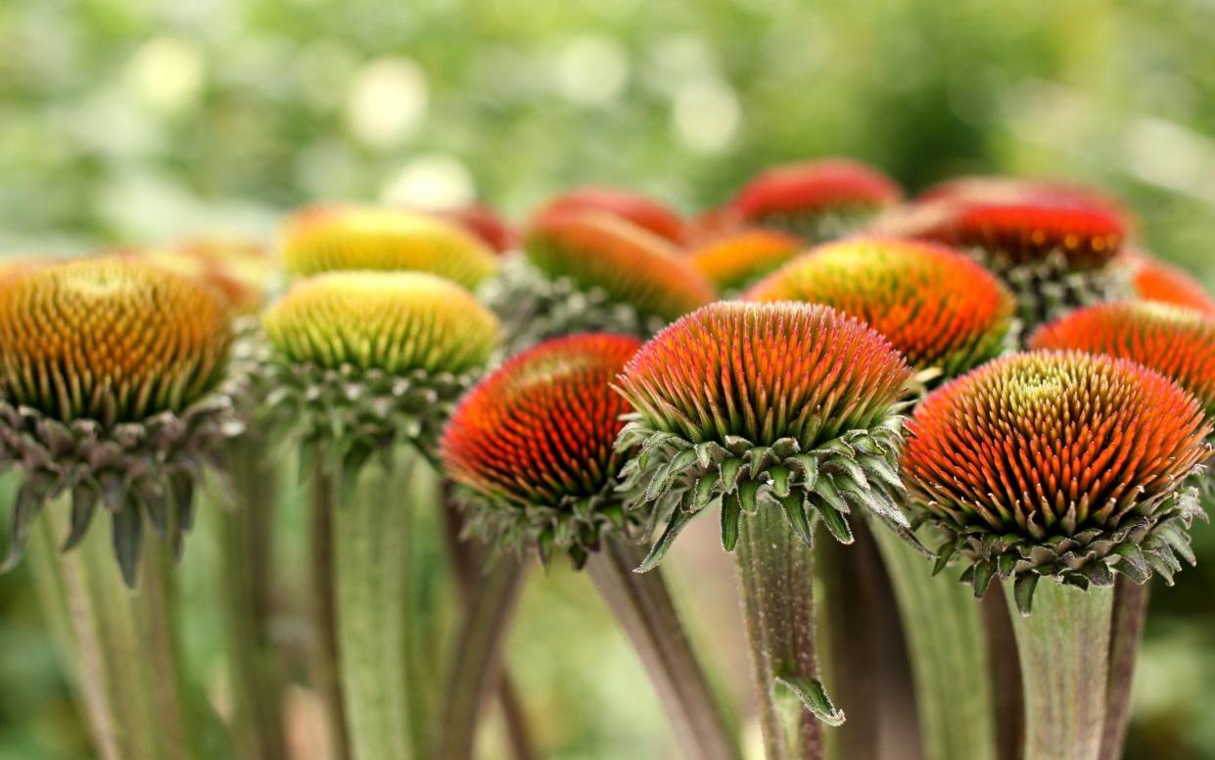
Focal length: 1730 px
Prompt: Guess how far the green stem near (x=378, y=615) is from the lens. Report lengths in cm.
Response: Around 24.1 centimetres.

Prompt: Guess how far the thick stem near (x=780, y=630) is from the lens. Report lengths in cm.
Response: Around 19.0 centimetres.

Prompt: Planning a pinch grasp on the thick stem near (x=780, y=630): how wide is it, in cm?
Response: Around 0.7 centimetres.

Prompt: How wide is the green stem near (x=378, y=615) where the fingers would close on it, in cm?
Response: Around 1.0 centimetres.

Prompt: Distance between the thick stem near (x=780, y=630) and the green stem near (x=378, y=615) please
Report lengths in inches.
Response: Around 2.9 inches.

